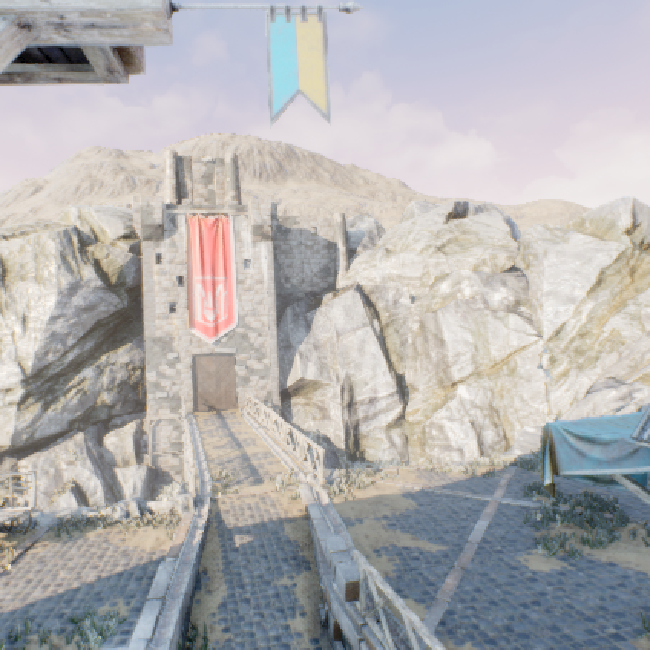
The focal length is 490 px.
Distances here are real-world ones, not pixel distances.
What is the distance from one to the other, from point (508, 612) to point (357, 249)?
32.8 meters

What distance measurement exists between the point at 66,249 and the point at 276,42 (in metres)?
34.9

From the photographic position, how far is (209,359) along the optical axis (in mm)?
33657

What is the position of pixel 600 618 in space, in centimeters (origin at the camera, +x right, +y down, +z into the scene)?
(484, 519, 914)

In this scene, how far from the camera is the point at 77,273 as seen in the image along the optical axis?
31.7 metres

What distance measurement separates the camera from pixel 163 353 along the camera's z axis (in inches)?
1282

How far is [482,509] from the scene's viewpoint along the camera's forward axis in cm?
1449

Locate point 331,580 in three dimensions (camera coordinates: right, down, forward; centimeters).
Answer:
(11, 528, 1033)

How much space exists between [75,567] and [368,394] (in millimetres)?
24488

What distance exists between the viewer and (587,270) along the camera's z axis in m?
29.5

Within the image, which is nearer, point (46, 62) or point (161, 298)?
point (46, 62)

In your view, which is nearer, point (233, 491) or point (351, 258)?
point (233, 491)

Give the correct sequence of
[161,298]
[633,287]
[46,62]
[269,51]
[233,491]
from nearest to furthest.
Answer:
[269,51], [46,62], [233,491], [633,287], [161,298]

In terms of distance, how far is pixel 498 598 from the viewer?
387 inches

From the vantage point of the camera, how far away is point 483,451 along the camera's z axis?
2845 cm

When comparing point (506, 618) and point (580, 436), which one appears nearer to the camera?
point (506, 618)

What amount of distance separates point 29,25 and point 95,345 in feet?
110

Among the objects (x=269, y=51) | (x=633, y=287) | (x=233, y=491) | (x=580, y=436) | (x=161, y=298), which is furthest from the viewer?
(x=161, y=298)

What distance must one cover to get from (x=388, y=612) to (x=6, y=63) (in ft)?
32.7

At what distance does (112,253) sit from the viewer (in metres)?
33.9

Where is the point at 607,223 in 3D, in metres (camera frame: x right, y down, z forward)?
(17.23, -6.30, 31.07)

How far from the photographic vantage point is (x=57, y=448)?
3029 cm

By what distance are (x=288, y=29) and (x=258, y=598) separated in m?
12.1
